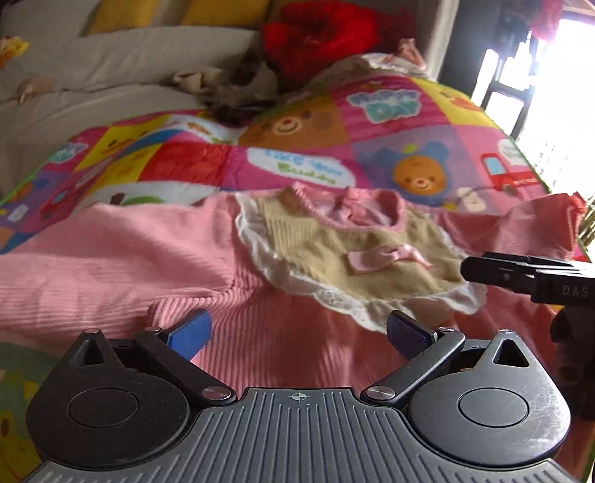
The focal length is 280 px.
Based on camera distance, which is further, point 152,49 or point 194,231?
point 152,49

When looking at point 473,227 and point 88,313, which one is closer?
point 88,313

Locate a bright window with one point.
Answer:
(550, 93)

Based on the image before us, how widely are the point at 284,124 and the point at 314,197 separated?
0.256 meters

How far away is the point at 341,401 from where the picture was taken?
60 millimetres

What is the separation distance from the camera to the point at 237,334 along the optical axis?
0.493 ft

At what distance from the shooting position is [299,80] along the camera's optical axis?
0.799m

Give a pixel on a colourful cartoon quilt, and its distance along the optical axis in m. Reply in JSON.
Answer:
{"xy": [297, 141], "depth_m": 0.451}

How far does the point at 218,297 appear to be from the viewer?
160mm

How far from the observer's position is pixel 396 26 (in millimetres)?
718

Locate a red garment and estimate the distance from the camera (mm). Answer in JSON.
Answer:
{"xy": [319, 33], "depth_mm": 752}

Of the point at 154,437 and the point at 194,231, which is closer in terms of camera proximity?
the point at 154,437

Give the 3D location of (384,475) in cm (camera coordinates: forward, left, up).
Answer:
(3.7, -1.6, -4.2)

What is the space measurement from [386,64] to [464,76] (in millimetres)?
479

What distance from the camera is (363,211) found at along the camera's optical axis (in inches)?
11.32

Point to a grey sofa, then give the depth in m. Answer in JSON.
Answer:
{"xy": [93, 74], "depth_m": 0.818}

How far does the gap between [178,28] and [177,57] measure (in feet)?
0.484

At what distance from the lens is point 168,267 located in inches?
6.41

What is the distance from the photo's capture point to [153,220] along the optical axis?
7.04 inches

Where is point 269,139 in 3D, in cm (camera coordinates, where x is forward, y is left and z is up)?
(46.4, 5.1, 18.9)

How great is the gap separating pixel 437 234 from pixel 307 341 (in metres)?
0.213
